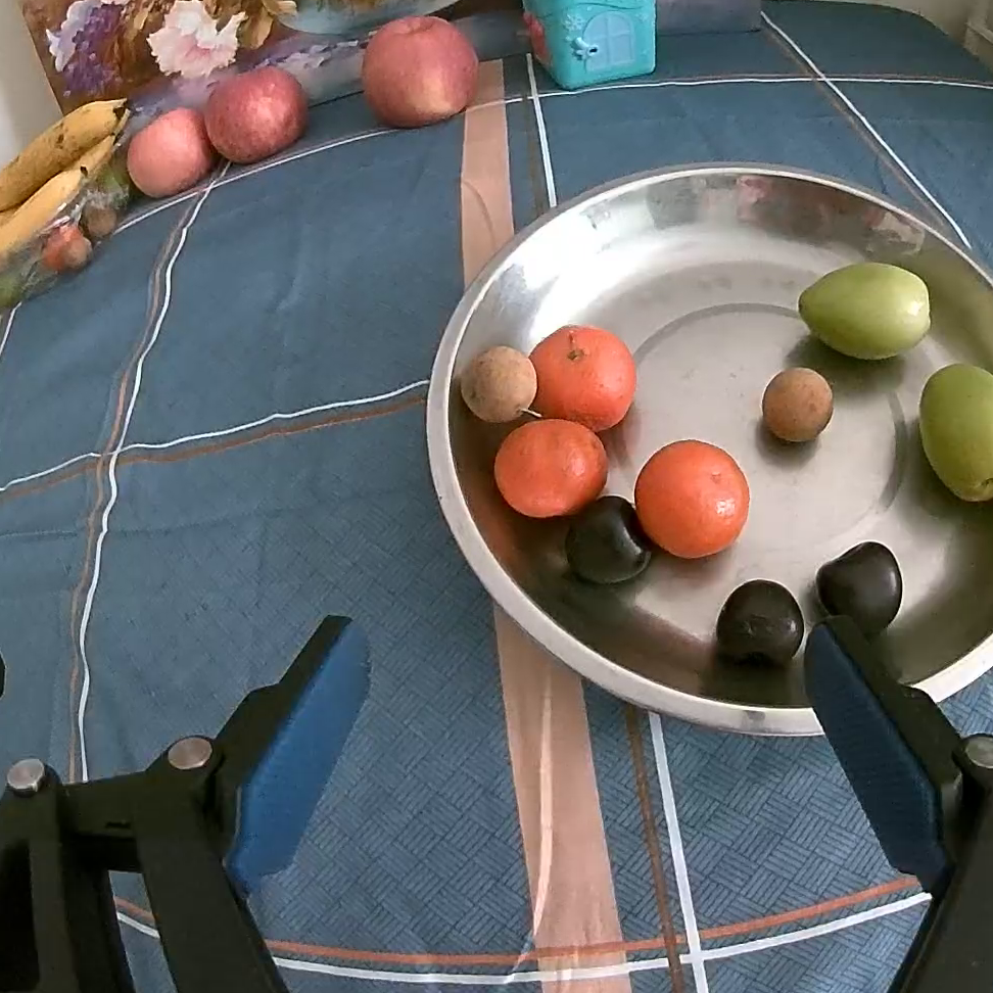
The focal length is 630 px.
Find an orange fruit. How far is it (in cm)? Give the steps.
Position in the image: (690, 488)
Opposite edges: (666, 447), (718, 551)
Apparent span = √((718 - 666)² + (551 - 447)²) = 116 px
Actual span ≈ 3.5 cm
Distance = focal length × actual span / apparent span = 630 × 3.5 / 116 = 19.0 cm
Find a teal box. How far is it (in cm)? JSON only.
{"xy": [587, 18], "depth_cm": 31.5}
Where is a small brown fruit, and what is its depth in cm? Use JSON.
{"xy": [798, 402], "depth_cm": 20.4}
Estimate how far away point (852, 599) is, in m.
0.168
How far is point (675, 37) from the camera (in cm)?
39.1
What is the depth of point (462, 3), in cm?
36.1
